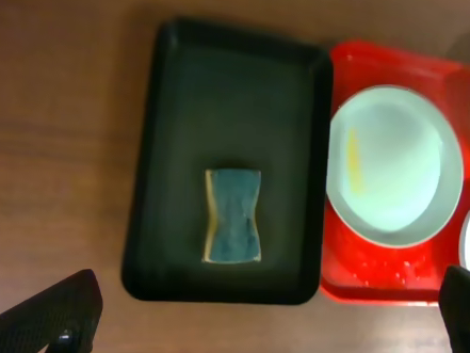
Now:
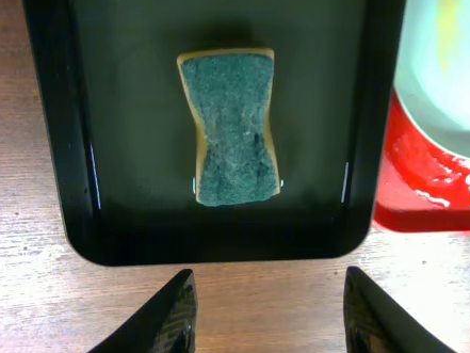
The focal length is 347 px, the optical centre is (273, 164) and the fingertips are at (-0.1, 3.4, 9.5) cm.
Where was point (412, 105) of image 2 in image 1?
[341, 209]
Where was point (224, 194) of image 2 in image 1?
[226, 254]
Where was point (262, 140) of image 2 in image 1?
[252, 222]
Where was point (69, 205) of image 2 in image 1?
[129, 249]
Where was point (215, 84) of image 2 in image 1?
[228, 184]
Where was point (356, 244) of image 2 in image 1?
[311, 295]
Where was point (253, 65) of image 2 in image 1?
[249, 175]
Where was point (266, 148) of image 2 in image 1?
[254, 227]
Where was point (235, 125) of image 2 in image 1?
[237, 210]
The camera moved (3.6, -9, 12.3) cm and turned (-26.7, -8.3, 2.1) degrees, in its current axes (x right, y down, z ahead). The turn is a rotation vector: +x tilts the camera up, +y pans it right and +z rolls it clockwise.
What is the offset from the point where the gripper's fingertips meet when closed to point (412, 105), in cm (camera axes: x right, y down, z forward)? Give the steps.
In image 1: (341, 209)
Lens distortion: small
Without the rotation = (341, 209) rotated by (26.7, 8.3, -2.1) degrees = (400, 37)
Disparity in y = 37 − 105 = -68 px
Pixels from centre = 37 − 164 = -127 px
Depth = (focal length × move down − pixels from centre × move ahead) / disparity = (347 × (-9) − (-127) × 12.3) / (-68) = (-3123 − (-1562.1)) / (-68) = -1560.9 / (-68) = 23.0 cm
Right of the camera = (x − centre x) × depth / focal length = (412 − 273) × 23.0 / 347 = 9.2 cm
Down from the camera = (y − centre y) × depth / focal length = (105 − 164) × 23.0 / 347 = -3.9 cm
From the fingertips = (right, down, depth) − fingertips = (9.2, -3.9, 23.0) − (-0.1, 3.4, 9.5) = (9.3, -7.3, 13.5) cm
Would the fingertips close on that exact spot? no
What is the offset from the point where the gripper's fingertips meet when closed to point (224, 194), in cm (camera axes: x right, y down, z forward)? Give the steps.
In image 1: (226, 254)
Lens distortion: small
Without the rotation = (226, 254) rotated by (26.7, 8.3, -2.1) degrees = (278, 90)
Disparity in y = 90 − 194 = -104 px
Pixels from centre = 90 − 164 = -74 px
Depth = (focal length × move down − pixels from centre × move ahead) / disparity = (347 × (-9) − (-74) × 12.3) / (-104) = (-3123 − (-910.2)) / (-104) = -2212.8 / (-104) = 21.3 cm
Right of the camera = (x − centre x) × depth / focal length = (224 − 273) × 21.3 / 347 = -3.0 cm
Down from the camera = (y − centre y) × depth / focal length = (194 − 164) × 21.3 / 347 = 1.8 cm
From the fingertips = (right, down, depth) − fingertips = (-3.0, 1.8, 21.3) − (-0.1, 3.4, 9.5) = (-2.9, -1.6, 11.8) cm
Would the fingertips close on that exact spot? no
